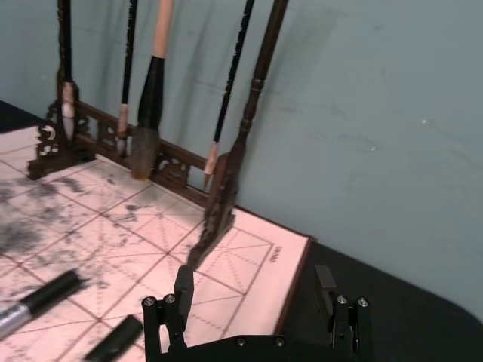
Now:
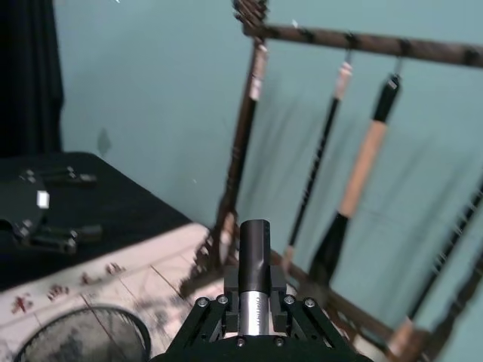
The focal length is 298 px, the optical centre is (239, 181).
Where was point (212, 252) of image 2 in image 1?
[58, 130]
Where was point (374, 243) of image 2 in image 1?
[213, 112]
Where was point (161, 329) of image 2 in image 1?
[6, 202]
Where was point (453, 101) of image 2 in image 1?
out of view
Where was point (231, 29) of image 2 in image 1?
out of view
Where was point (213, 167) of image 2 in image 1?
hidden
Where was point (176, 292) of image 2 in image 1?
[25, 175]
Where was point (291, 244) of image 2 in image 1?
[125, 102]
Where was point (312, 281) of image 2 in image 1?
[140, 127]
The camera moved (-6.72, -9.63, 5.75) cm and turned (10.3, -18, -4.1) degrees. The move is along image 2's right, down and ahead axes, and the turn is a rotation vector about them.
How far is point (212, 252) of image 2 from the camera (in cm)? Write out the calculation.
Match in image 1: (58, 130)
Lens distortion: small
With the camera's turn undone = (58, 130) rotated by (-10.3, 18, 4.1) degrees = (172, 179)
Shift in y = 179 − 252 = -73 px
Pixels from centre = 179 − 181 = -2 px
Depth = (focal length × move down − pixels from centre × move ahead) / shift = (298 × (-9.63) − (-2) × 5.75) / (-73) = (-2869.74 − (-11.5)) / (-73) = -2858.24 / (-73) = 39.2 cm
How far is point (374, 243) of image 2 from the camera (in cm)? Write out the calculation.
Match in image 1: (213, 112)
Lens distortion: small
With the camera's turn undone = (213, 112) rotated by (-10.3, 18, 4.1) degrees = (311, 168)
Shift in y = 168 − 243 = -75 px
Pixels from centre = 168 − 181 = -13 px
Depth = (focal length × move down − pixels from centre × move ahead) / shift = (298 × (-9.63) − (-13) × 5.75) / (-75) = (-2869.74 − (-74.75)) / (-75) = -2794.99 / (-75) = 37.3 cm
